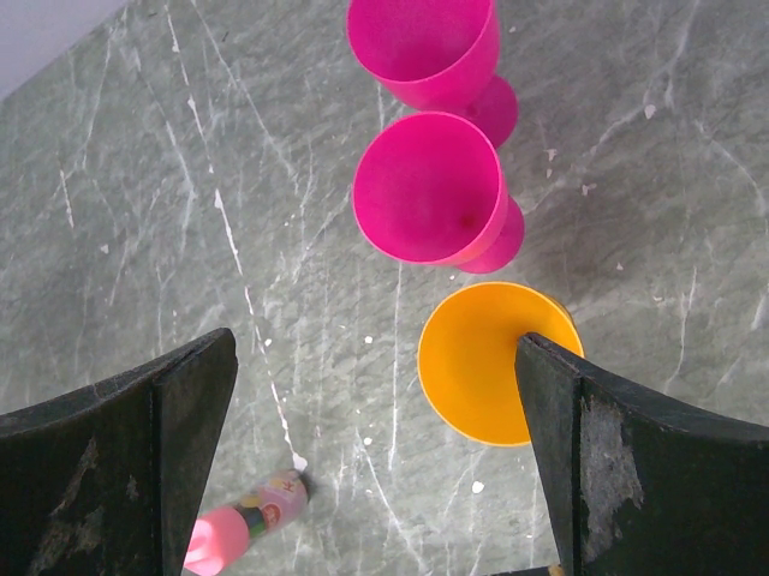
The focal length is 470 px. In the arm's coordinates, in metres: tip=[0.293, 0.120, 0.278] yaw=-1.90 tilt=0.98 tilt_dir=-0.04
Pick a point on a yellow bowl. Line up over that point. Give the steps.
Yellow bowl: pixel (469, 342)
Where the gripper would land: (476, 322)
Error right in the image: about -0.006 m
Error up in the image: about -0.013 m
Image right, in the arm's axes = (cos(yaw), sin(yaw)) = (cos(-1.90), sin(-1.90)) = (-0.323, -0.946)
Image up, in the arm's axes = (-sin(yaw), cos(yaw)) = (0.946, -0.323)
Move = error right * image right + error up * image up = -0.006 * (-0.323, -0.946) + (-0.013) * (0.946, -0.323) = (-0.010, 0.010) m
Target = tip + move = (0.293, 0.120) + (-0.010, 0.010) = (0.283, 0.130) m
Distance to move = sqrt((-0.010)^2 + 0.010^2) = 0.014 m
Lined up to begin with (within 0.02 m)? 0.014 < 0.02, so yes
